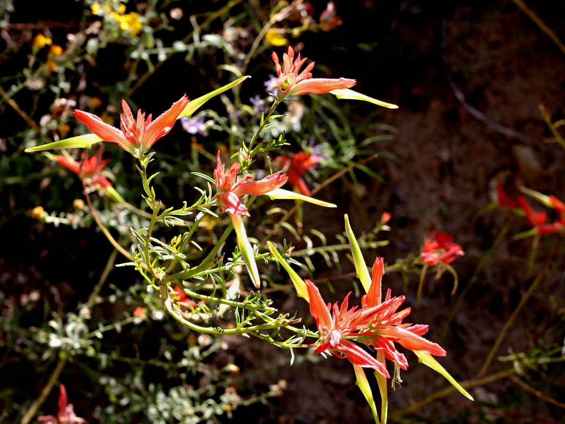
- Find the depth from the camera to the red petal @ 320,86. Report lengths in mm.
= 186
